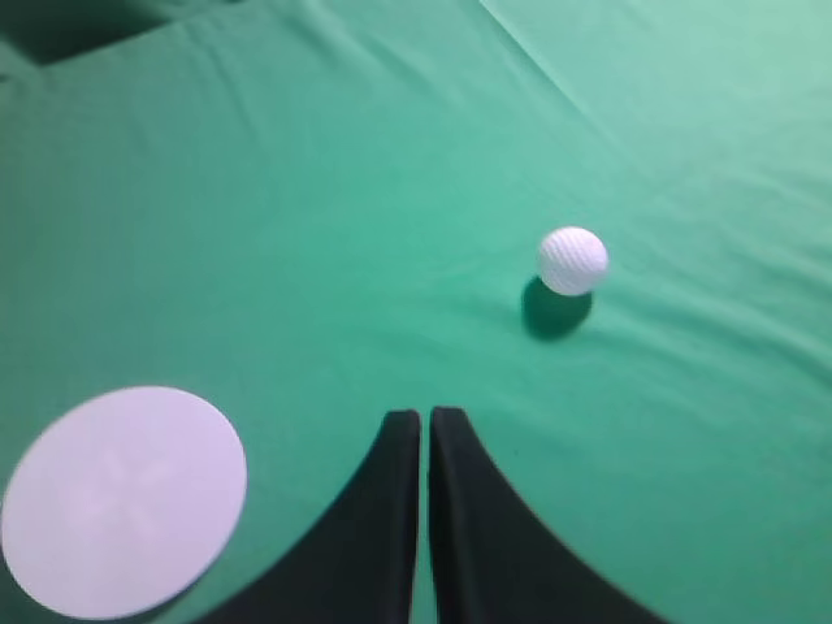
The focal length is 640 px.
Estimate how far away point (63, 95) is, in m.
0.533
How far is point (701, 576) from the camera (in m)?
0.298
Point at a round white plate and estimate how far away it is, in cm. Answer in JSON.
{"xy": [122, 503], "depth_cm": 33.0}
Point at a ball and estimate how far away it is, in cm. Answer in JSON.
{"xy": [573, 254], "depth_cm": 35.5}
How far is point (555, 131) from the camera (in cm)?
46.3
